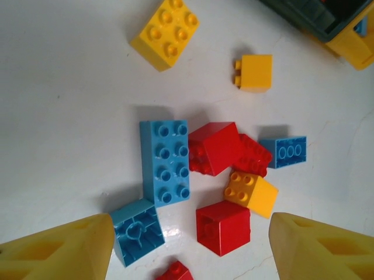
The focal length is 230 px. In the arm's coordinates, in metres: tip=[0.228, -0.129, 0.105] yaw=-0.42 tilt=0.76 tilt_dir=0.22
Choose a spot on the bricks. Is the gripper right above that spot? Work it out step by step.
Bricks: at (165, 160)
Going straight down, the gripper lands at: (115, 185)
Offset right in the image ~ 0.031 m
Offset up in the image ~ 0.018 m
Image right, in the arm's axes = (cos(yaw), sin(yaw)) = (cos(-0.42), sin(-0.42)) = (0.913, -0.408)
Image up, in the arm's axes = (-sin(yaw), cos(yaw)) = (0.408, 0.913)
Move = offset right * image right + offset up * image up = 0.031 * (0.913, -0.408) + 0.018 * (0.408, 0.913) = (0.036, 0.004) m
Goal = tip + move = (0.228, -0.129) + (0.036, 0.004) = (0.264, -0.125) m
Length of the move = sqrt(0.036**2 + 0.004**2) = 0.036 m
Lined up (within 0.02 m)? 0.036 >= 0.02, so no
